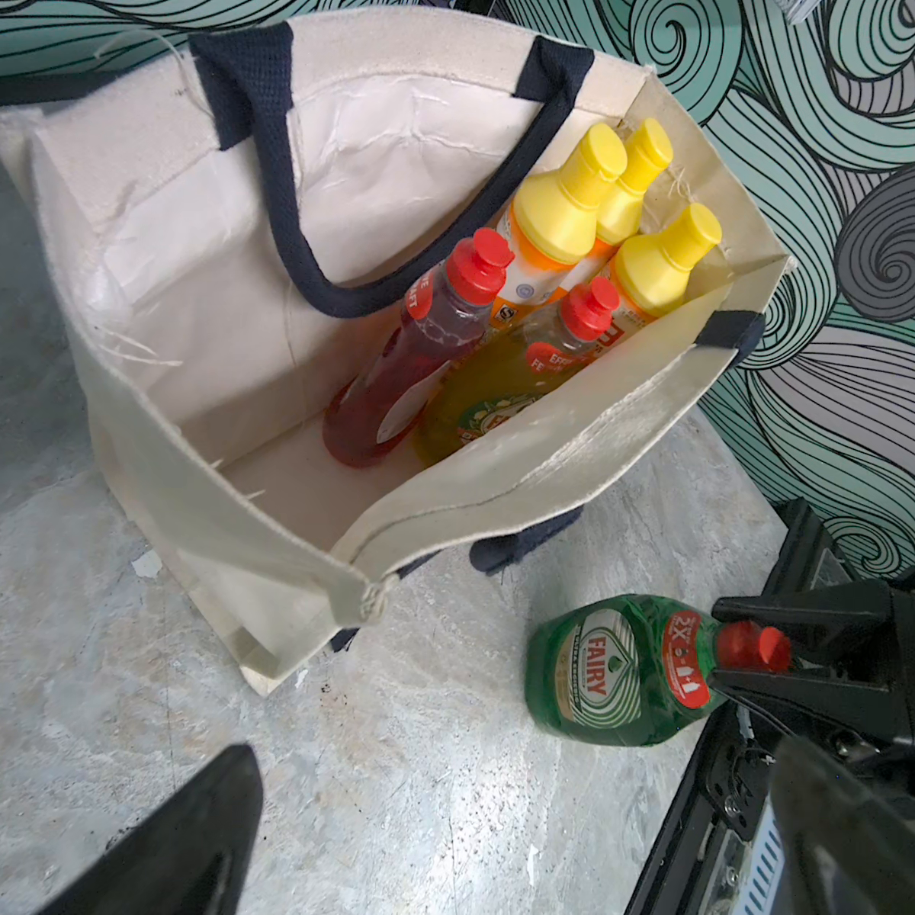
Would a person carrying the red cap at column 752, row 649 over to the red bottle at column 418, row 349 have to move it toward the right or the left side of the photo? left
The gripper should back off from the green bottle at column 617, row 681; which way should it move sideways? left
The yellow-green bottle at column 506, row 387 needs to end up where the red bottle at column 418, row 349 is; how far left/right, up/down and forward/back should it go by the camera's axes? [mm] 49mm left, 13mm up, 47mm back
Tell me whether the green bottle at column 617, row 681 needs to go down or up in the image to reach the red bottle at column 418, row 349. up
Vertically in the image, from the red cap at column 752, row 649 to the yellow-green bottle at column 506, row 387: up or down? up
